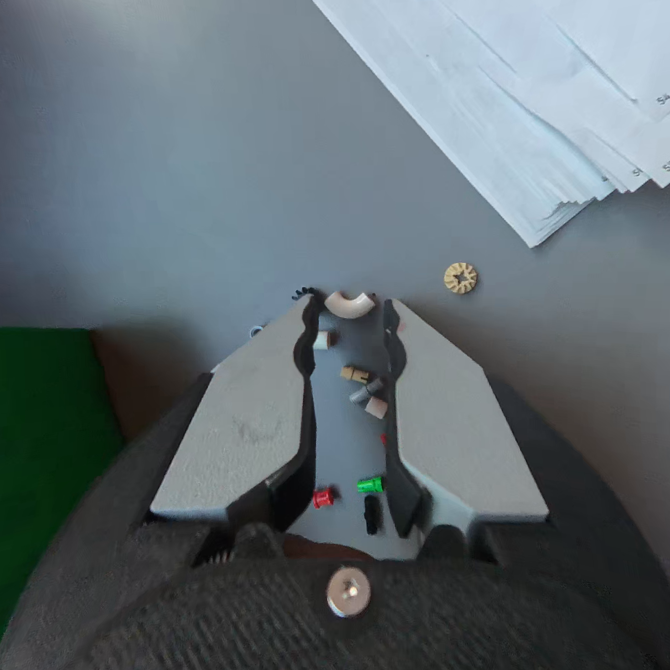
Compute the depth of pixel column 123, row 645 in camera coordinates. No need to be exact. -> The camera is 5 cm from pixel column 123, row 645.
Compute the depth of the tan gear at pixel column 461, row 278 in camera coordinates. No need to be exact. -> The camera is 15 cm from the tan gear at pixel column 461, row 278.
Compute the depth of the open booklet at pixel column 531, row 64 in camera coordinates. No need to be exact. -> The camera is 13 cm from the open booklet at pixel column 531, row 64.
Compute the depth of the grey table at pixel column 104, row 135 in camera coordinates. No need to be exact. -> The camera is 18 cm from the grey table at pixel column 104, row 135.
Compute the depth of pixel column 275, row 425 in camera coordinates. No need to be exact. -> The camera is 8 cm from pixel column 275, row 425.
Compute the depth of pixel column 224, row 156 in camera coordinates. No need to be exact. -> The camera is 17 cm from pixel column 224, row 156.
